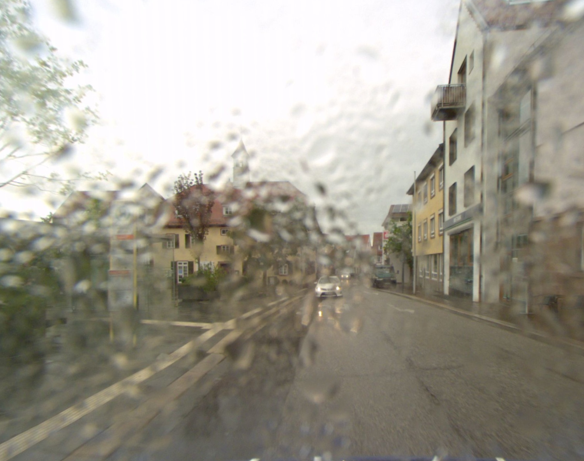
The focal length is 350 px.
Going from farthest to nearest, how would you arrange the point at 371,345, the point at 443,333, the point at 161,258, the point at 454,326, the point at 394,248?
the point at 394,248 → the point at 161,258 → the point at 454,326 → the point at 443,333 → the point at 371,345

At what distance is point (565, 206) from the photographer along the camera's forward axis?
10311mm

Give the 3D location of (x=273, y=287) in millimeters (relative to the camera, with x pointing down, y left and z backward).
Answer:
(5986, 1714, -36094)

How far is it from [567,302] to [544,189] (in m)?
3.81

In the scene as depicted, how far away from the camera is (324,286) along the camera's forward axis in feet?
75.8

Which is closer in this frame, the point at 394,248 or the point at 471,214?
the point at 471,214

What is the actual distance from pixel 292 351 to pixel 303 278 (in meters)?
29.8

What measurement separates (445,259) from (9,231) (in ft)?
72.3

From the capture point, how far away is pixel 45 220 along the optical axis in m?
47.6

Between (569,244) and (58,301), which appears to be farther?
(569,244)

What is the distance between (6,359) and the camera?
635 centimetres

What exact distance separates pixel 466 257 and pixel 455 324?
883 centimetres

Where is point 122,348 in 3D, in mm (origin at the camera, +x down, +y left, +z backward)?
(2547, 3569, -7566)

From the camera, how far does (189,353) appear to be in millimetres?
7130

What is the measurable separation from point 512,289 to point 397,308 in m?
4.61

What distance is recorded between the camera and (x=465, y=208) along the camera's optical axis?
18668 mm

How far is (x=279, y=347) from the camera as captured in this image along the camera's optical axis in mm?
8013

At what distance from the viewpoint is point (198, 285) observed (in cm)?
1676

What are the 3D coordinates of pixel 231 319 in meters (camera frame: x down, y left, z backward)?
(3.04, 2.01, -11.89)

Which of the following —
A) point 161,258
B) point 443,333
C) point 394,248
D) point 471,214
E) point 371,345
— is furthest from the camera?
point 394,248

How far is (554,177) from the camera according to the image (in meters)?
10.9

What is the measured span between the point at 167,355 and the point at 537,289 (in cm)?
1153
